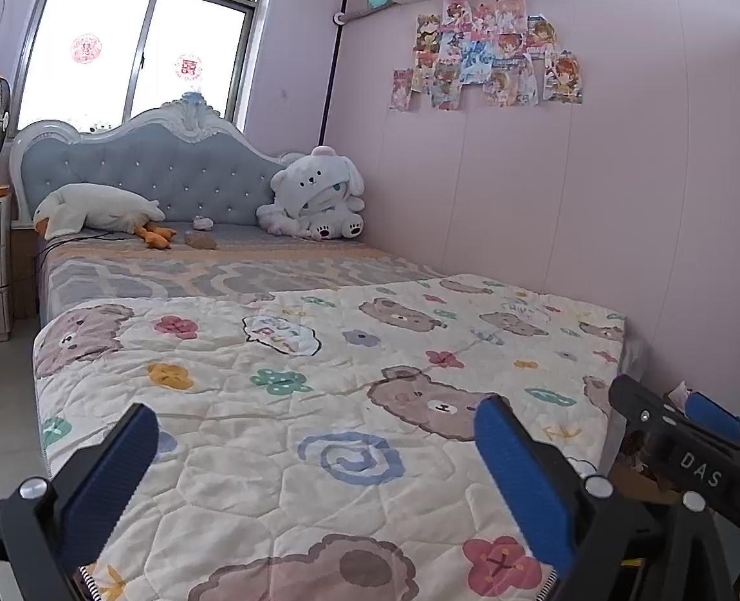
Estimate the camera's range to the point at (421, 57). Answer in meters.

Its depth is about 2.094 meters.

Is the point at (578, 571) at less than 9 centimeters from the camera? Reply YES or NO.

YES

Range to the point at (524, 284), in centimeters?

About 185.2 centimeters.

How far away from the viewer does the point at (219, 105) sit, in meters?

2.277 meters from the camera.

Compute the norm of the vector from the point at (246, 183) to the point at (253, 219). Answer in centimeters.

About 23.0 centimeters.

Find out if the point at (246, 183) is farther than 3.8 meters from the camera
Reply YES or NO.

NO

